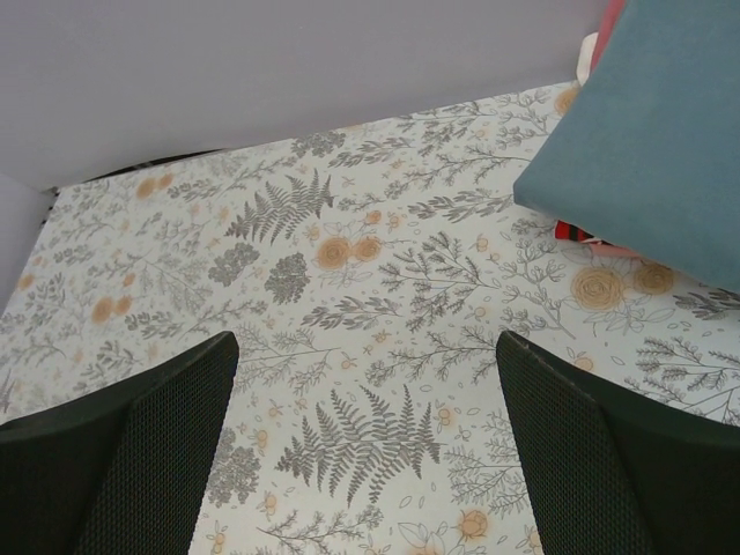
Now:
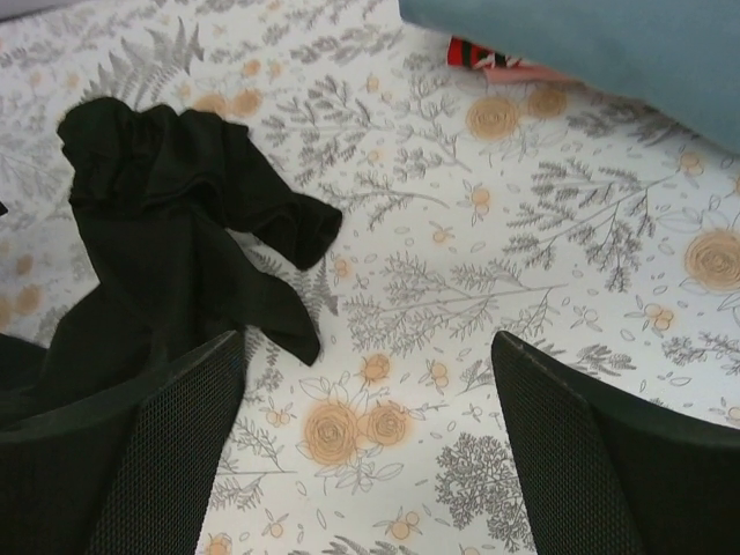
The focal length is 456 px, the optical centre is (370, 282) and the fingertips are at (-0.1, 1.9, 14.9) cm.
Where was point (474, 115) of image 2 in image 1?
[579, 283]
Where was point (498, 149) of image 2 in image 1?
[603, 320]
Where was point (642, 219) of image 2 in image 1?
out of view
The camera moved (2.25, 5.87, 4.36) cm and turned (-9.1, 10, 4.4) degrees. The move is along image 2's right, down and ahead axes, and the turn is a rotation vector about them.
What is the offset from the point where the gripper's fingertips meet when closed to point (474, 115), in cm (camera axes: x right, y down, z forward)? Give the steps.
In image 1: (579, 283)
Lens distortion: small
With the camera's turn undone = (579, 283) rotated by (9.1, -10, -4.4) degrees = (488, 200)
Disparity in y = 200 − 115 = 85 px
Pixels from centre = 200 − 282 = -82 px
Depth = (focal length × move down − pixels from centre × move ahead) ÷ disparity = (456 × 5.87 − (-82) × 4.36) ÷ 85 = (2676.72 − (-357.52)) ÷ 85 = 3034.24 ÷ 85 = 35.7 cm
Right of the camera ≈ 8.2 cm
Down from the camera ≈ -13.3 cm
From the fingertips = (right, down, depth) − fingertips = (8.2, -13.3, 35.7) − (-0.1, 1.9, 14.9) = (8.3, -15.2, 20.8) cm
Between the fingers? no
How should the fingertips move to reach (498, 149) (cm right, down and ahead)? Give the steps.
In image 1: (603, 320)
Lens distortion: small
With the camera's turn undone = (603, 320) rotated by (9.1, -10, -4.4) degrees = (510, 233)
Disparity in y = 233 − 149 = 84 px
Pixels from centre = 233 − 282 = -49 px
Depth = (focal length × move down − pixels from centre × move ahead) ÷ disparity = (456 × 5.87 − (-49) × 4.36) ÷ 84 = (2676.72 − (-213.64)) ÷ 84 = 2890.36 ÷ 84 = 34.4 cm
Right of the camera ≈ 9.8 cm
Down from the camera ≈ -10.1 cm
From the fingertips = (right, down, depth) − fingertips = (9.8, -10.1, 34.4) − (-0.1, 1.9, 14.9) = (9.9, -12.0, 19.5) cm
Between the fingers? no
